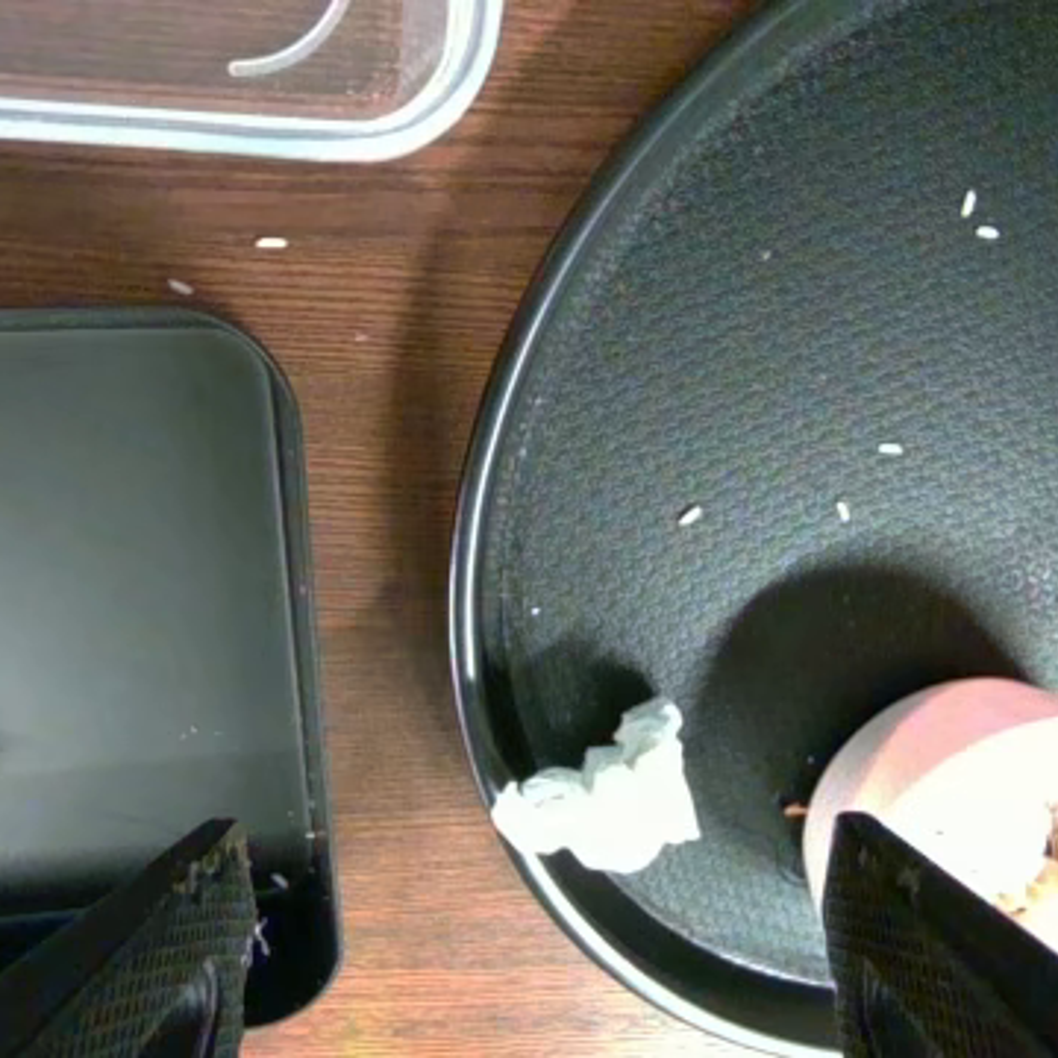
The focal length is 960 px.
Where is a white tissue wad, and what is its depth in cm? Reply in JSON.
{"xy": [612, 809], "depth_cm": 25.8}
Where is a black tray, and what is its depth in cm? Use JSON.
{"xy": [774, 318], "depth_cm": 24.7}
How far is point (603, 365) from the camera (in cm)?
24.4
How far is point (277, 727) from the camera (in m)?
0.265
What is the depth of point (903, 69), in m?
0.230
